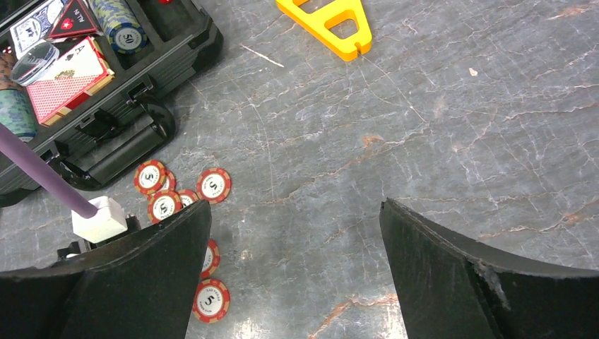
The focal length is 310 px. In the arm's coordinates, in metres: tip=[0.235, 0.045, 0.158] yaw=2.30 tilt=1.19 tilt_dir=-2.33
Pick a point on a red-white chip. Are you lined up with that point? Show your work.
Red-white chip: pixel (150, 173)
Going straight down, the gripper lands at: (329, 233)
Offset right in the picture ≈ -0.199 m
Offset up in the picture ≈ 0.070 m
Picture right, in the arm's axes = (cos(yaw), sin(yaw)) = (cos(2.30), sin(2.30)) = (-0.666, 0.746)
Picture up, in the arm's axes = (-sin(yaw), cos(yaw)) = (-0.746, -0.666)
Move = offset right × picture right + offset up × picture up = -0.199 × (-0.666, 0.746) + 0.070 × (-0.746, -0.666) = (0.080, -0.195) m
Target = tip + move = (0.235, 0.045) + (0.080, -0.195) = (0.315, -0.150) m
Length of the move = √(0.080² + (-0.195)²) = 0.211 m
Lined up (within 0.02 m)? 0.211 ≥ 0.02, so no
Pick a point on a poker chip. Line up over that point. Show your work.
Poker chip: pixel (215, 183)
Going straight down, the gripper lands at: (329, 233)
Offset right in the picture ≈ -0.121 m
Offset up in the picture ≈ 0.056 m
Picture right, in the arm's axes = (cos(yaw), sin(yaw)) = (cos(2.30), sin(2.30)) = (-0.666, 0.746)
Picture up, in the arm's axes = (-sin(yaw), cos(yaw)) = (-0.746, -0.666)
Move = offset right × picture right + offset up × picture up = -0.121 × (-0.666, 0.746) + 0.056 × (-0.746, -0.666) = (0.039, -0.128) m
Target = tip + move = (0.235, 0.045) + (0.039, -0.128) = (0.274, -0.083) m
Length of the move = √(0.039² + (-0.128)²) = 0.134 m
Lined up already (within 0.02 m)? 0.134 ≥ 0.02, so no
